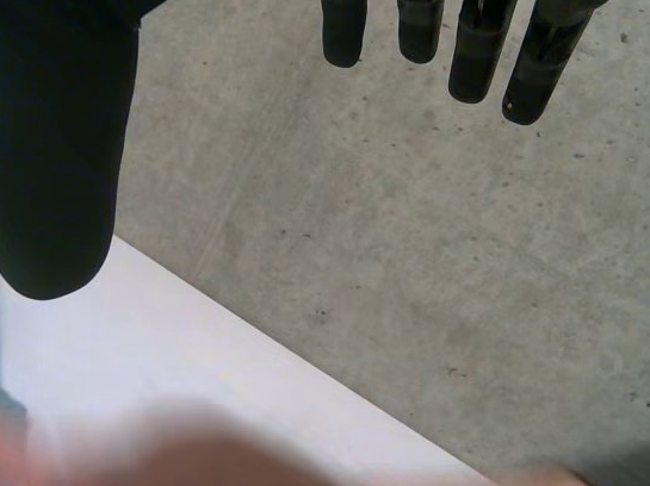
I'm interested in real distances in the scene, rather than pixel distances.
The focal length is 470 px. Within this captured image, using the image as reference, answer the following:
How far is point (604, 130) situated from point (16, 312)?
74.4 cm

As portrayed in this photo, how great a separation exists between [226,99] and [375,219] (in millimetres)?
291

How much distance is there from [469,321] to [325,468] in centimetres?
27.5

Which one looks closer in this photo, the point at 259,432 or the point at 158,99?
the point at 259,432

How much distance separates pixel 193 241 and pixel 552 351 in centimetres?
54.8

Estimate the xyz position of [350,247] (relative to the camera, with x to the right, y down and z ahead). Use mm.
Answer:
(36, 6, 687)

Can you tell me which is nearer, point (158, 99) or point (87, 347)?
point (87, 347)

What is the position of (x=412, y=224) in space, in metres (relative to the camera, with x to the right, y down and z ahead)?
(0.122, -0.026, 0.661)

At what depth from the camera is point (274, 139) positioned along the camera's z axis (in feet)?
2.283

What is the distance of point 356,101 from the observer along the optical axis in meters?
0.661

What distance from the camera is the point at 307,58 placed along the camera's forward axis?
26.40 inches

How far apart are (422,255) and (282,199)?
0.222 meters

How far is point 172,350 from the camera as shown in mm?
578

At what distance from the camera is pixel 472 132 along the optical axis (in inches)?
24.69

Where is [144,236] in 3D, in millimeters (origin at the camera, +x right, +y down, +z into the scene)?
(-294, -11, 767)

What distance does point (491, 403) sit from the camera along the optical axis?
0.662 m

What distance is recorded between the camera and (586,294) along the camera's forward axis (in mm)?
616

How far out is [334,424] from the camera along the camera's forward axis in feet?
2.018

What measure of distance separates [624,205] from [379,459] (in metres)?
0.447

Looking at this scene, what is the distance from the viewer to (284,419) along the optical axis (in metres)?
0.574
